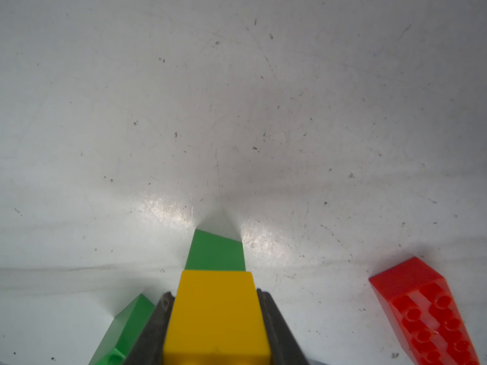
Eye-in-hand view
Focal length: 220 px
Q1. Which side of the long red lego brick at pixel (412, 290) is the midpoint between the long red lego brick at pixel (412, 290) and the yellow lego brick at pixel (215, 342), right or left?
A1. left

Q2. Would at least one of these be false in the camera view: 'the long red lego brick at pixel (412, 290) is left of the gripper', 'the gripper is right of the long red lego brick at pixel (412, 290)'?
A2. yes

